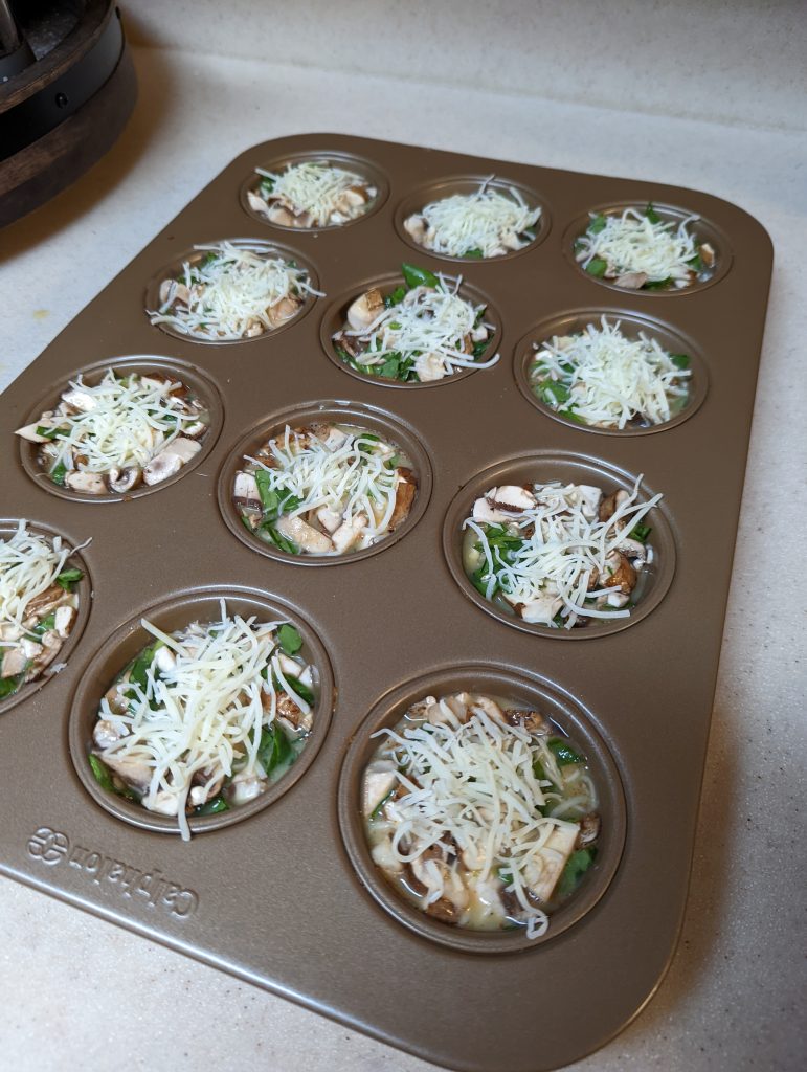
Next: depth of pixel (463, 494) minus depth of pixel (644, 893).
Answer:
around 0.086 metres
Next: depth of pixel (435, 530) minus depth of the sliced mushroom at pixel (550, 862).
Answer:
around 0.063 metres
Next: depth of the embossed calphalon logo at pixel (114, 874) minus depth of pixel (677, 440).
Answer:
around -0.086 metres
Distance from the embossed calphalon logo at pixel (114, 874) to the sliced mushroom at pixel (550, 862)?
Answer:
around 0.108 metres
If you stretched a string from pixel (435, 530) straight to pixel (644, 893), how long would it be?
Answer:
around 0.125 metres
